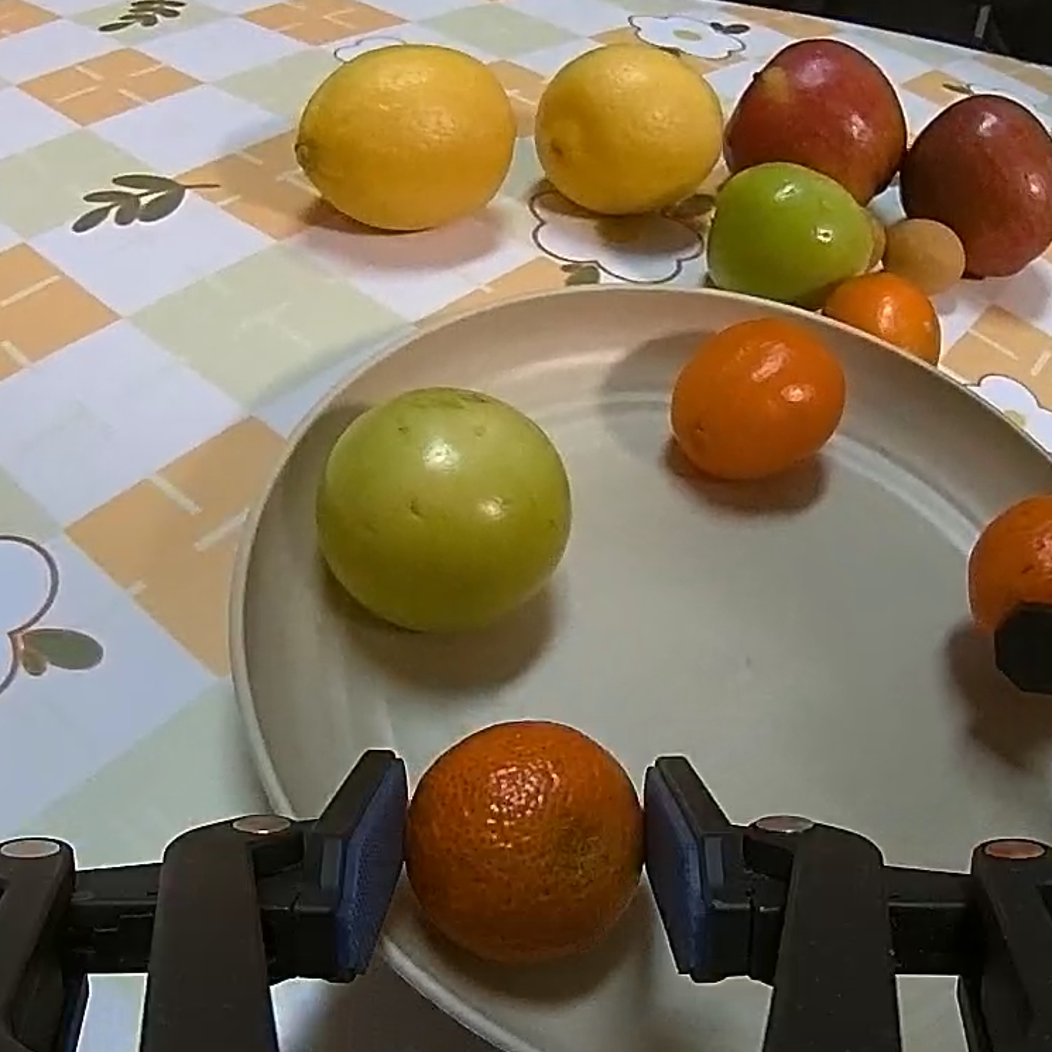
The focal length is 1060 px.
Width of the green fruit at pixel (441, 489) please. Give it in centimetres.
4.5 cm.
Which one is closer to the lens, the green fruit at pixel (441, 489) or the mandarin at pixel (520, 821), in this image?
The mandarin.
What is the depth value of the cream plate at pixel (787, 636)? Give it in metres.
0.220 m.
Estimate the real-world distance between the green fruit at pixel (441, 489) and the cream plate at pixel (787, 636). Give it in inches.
3.4 in.
